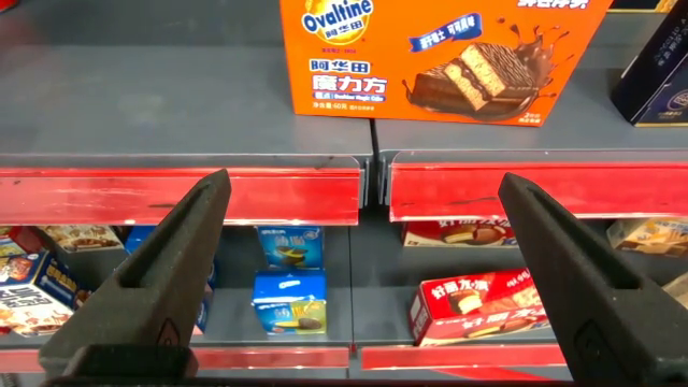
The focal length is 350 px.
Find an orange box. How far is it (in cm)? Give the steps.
Position in the image: (431, 59)
Edge pixels: (287, 63), (577, 63)
Apparent size = 577 - 287 = 290 px
Physical size ≈ 17.1 cm
Depth = focal length · physical size / apparent size = 350 · 17.1 / 290 = 20.6 cm
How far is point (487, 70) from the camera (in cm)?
21.1
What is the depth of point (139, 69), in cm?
28.9
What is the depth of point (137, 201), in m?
0.233
